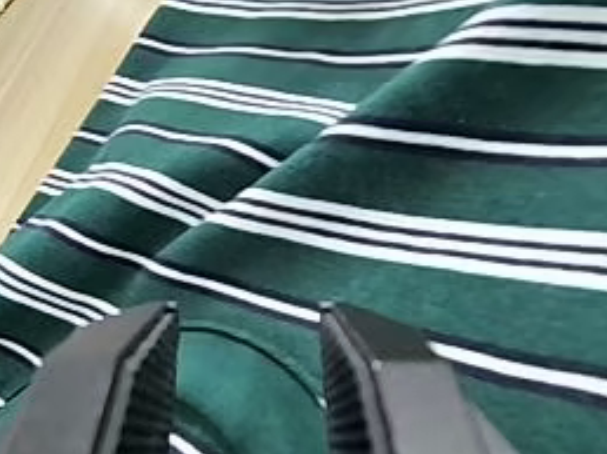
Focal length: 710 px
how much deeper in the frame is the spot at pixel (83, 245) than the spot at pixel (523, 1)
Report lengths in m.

0.074 m farther.

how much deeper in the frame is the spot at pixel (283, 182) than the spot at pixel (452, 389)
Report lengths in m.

0.092 m farther.

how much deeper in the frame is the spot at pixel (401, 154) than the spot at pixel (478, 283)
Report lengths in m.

0.020 m farther.

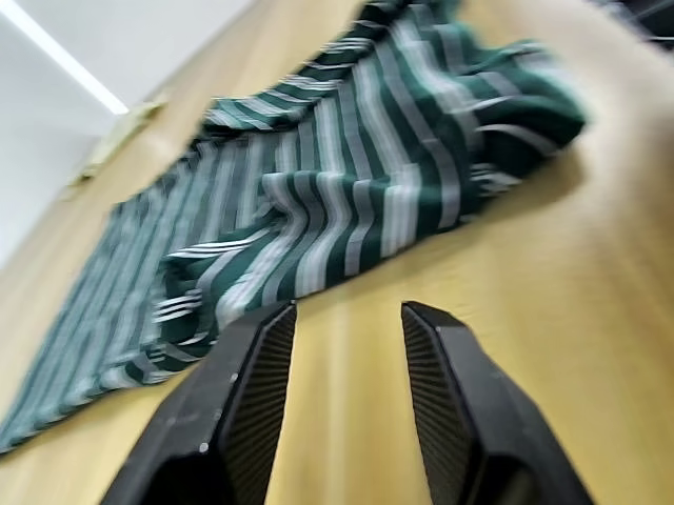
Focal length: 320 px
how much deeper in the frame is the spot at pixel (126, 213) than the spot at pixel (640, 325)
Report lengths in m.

0.308 m farther.

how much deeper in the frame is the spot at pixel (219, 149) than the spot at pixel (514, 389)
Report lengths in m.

0.274 m farther.

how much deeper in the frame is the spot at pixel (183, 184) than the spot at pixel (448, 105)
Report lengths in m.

0.193 m farther.

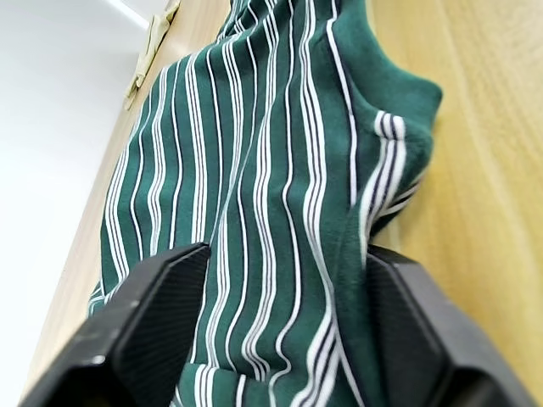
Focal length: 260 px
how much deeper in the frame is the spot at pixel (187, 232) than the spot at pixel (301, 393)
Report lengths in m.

0.105 m farther.

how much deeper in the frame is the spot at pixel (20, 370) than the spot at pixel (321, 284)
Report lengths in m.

0.407 m farther.

